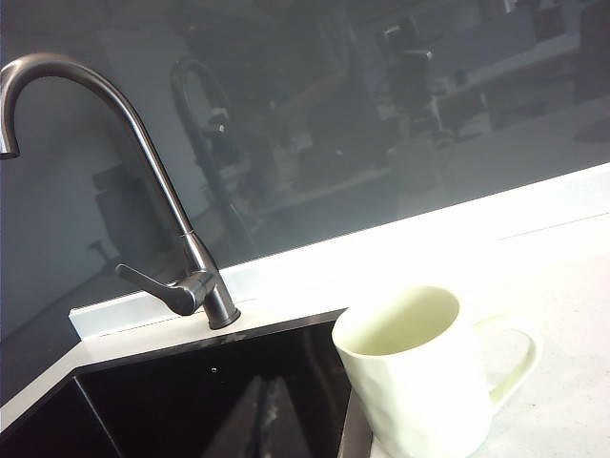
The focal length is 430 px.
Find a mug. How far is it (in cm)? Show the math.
Location: (419, 367)
Opposite edges: (361, 402), (535, 327)
Size in pixels = √((535 − 361)² + (402 − 327)²) = 189 px
True size ≈ 11.9 cm
Distance from the camera = focal length × true size / size in pixels = 430 × 11.9 / 189 = 27.1 cm
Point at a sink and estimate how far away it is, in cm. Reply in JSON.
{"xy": [192, 391], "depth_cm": 56.5}
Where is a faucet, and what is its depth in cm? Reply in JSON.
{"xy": [200, 257], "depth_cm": 60.5}
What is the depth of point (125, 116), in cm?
55.9
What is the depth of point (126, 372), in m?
0.596
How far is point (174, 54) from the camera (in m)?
0.598
